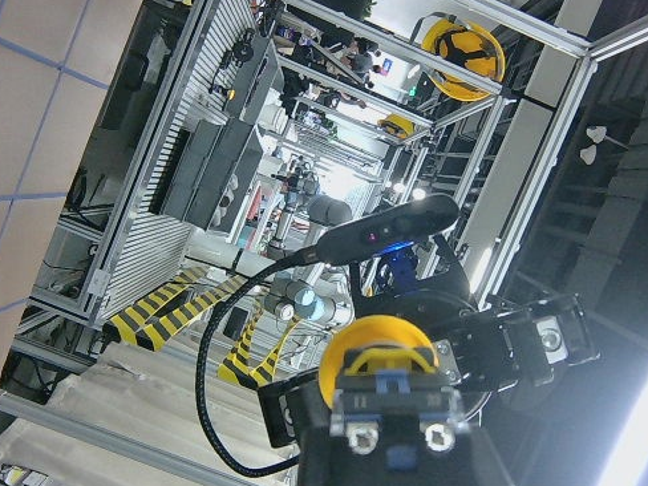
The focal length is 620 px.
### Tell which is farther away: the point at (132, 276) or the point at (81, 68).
point at (132, 276)

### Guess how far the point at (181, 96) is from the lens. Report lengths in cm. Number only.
187.5

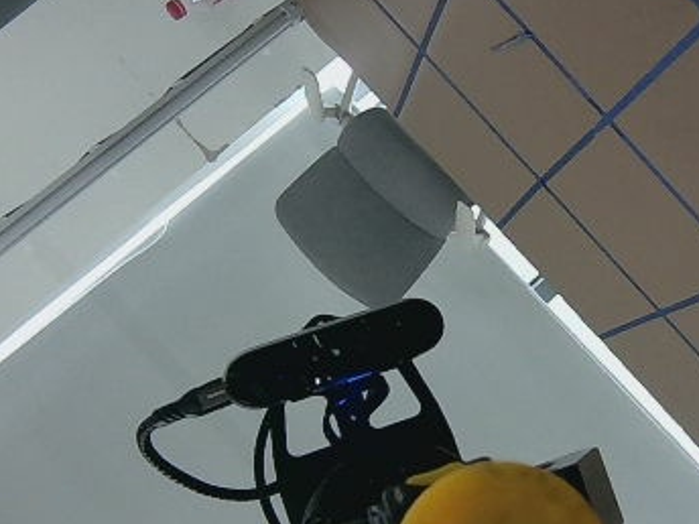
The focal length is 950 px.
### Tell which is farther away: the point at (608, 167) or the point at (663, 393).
point at (663, 393)

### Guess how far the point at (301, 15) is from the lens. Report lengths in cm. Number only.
153.0

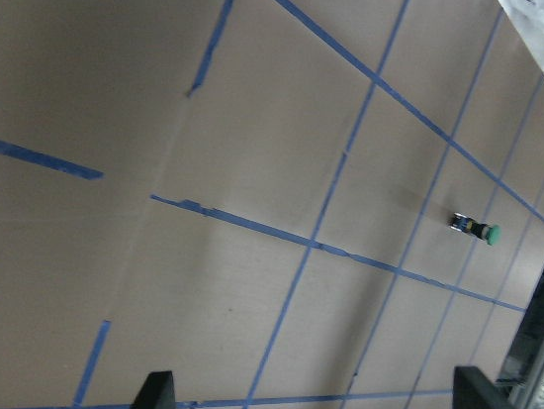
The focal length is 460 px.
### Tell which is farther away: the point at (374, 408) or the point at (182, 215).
point at (374, 408)

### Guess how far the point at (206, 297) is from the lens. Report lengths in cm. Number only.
54.1

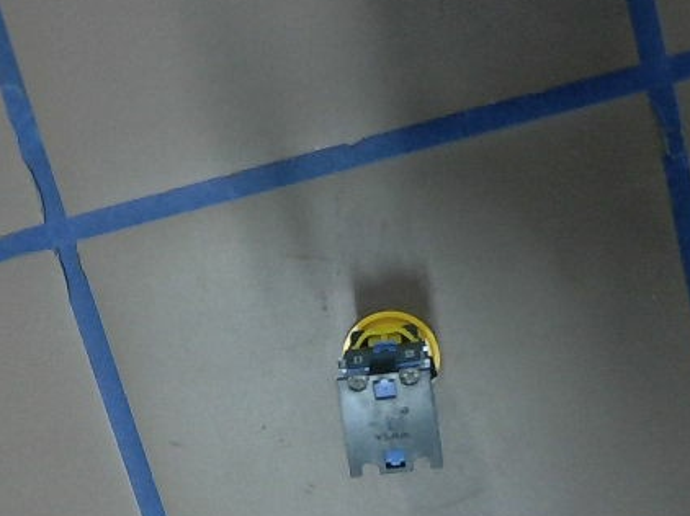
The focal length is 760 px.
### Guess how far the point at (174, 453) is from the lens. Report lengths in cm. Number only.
31.5

